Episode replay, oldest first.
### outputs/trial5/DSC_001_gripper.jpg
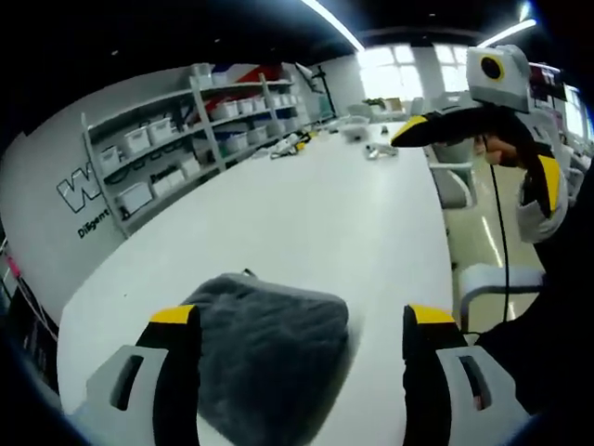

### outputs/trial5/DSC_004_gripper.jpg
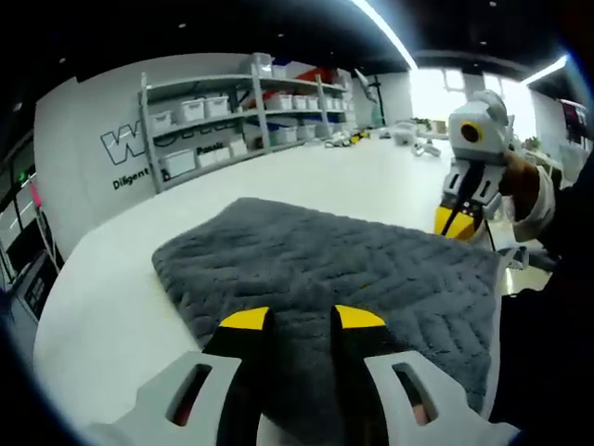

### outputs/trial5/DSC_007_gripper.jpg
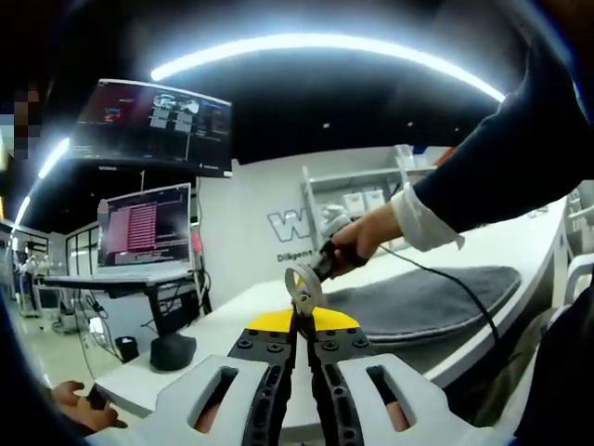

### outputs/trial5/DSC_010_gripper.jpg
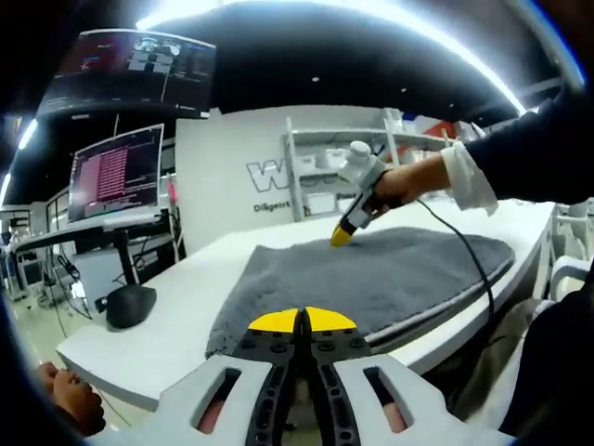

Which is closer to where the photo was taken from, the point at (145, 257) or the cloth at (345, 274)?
The cloth at (345, 274).
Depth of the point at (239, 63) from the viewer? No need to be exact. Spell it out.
One hundred eighty centimetres.
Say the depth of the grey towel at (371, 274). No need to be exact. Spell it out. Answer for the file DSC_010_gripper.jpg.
Twenty centimetres.
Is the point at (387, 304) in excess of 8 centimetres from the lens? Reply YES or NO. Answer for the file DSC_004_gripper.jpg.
YES.
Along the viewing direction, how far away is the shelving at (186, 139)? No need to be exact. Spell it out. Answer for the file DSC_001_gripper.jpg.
Two hundred forty-four centimetres.
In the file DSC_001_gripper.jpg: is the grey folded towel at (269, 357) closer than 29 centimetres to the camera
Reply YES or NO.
YES.
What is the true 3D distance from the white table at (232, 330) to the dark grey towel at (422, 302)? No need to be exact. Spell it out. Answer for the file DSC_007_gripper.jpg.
Thirty-four centimetres.
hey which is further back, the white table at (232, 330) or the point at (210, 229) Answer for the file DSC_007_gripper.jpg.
The point at (210, 229).
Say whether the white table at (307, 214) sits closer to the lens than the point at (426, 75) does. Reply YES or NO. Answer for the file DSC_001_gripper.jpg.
YES.
